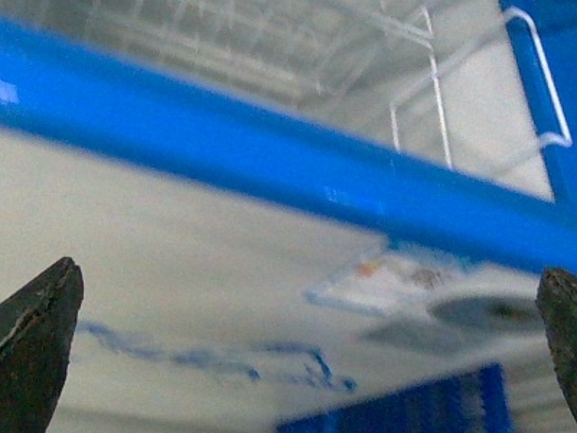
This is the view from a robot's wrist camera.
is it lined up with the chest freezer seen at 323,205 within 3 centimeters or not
nope
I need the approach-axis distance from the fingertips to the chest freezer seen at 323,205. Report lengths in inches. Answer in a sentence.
Looking down the gripper's axis, the fingertips are behind the chest freezer seen at 323,205 by 4.4 inches.
